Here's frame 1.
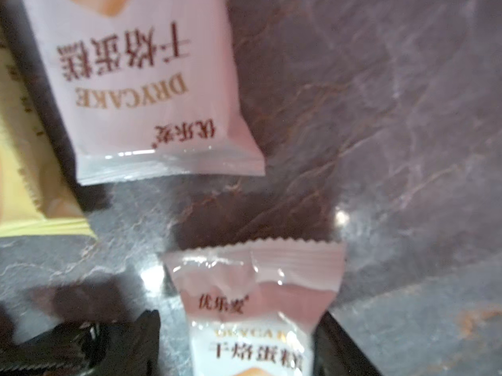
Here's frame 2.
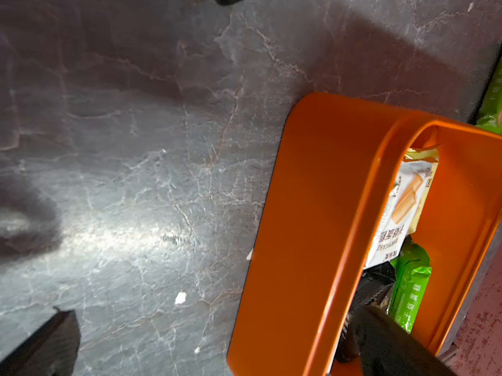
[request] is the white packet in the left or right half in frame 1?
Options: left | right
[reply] left
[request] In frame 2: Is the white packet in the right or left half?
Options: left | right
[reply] right
